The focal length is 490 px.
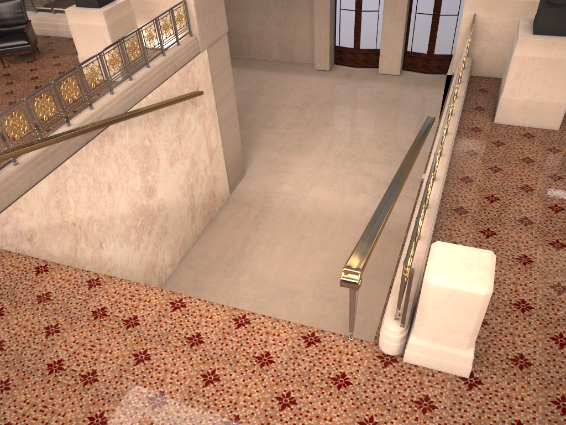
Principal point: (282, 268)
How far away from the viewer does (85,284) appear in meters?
4.18

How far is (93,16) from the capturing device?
6.74 metres

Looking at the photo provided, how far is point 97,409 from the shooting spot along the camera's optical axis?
3294 mm

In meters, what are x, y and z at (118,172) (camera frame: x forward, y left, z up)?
(6.62, 2.24, 1.30)

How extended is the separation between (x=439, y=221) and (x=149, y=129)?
453cm

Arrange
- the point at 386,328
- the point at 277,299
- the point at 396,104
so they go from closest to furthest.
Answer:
1. the point at 386,328
2. the point at 277,299
3. the point at 396,104

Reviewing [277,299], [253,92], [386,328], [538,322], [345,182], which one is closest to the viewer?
[386,328]

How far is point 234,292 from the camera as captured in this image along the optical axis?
814 cm

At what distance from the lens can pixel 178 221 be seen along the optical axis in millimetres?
8405

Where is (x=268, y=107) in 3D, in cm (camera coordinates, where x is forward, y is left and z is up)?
(1302, 39, 431)

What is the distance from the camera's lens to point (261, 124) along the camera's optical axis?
40.4 ft

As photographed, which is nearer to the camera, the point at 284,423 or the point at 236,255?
the point at 284,423

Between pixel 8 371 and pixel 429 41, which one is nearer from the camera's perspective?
pixel 8 371

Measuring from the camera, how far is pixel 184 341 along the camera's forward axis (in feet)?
12.0

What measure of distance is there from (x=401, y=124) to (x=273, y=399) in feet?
33.3

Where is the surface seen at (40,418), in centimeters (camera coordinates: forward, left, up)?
(327, 163, -100)

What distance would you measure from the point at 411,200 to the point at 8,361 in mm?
7899

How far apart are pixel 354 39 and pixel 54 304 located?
12679 millimetres

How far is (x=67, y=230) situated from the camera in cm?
595

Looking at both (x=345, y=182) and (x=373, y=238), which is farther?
(x=345, y=182)

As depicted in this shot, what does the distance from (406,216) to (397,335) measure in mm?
6378

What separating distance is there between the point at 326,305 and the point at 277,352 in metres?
4.33

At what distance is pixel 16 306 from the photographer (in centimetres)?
403
